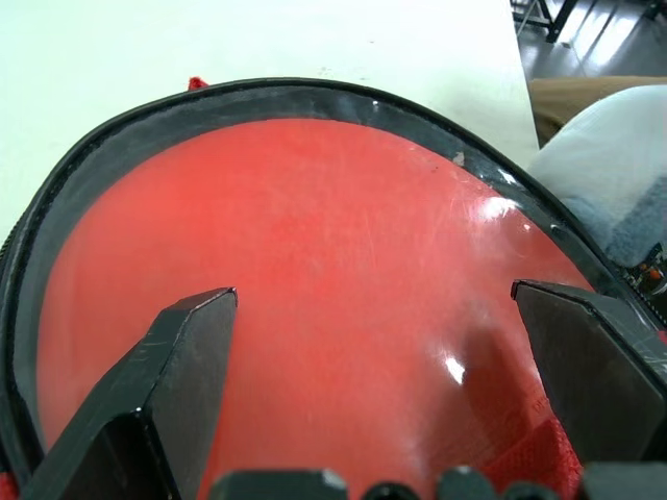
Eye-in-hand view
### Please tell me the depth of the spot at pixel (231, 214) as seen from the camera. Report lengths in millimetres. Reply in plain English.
It's roughly 125 millimeters from the lens.

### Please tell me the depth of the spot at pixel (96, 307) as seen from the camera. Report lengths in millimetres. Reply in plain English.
It's roughly 98 millimeters from the lens.

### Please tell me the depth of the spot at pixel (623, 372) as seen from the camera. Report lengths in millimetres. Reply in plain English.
It's roughly 65 millimeters from the lens.

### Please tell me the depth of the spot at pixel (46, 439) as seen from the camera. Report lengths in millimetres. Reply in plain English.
It's roughly 79 millimeters from the lens.

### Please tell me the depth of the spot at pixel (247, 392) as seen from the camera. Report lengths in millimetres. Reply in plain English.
It's roughly 97 millimeters from the lens.

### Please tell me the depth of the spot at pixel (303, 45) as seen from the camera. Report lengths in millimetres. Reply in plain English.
It's roughly 241 millimeters from the lens.

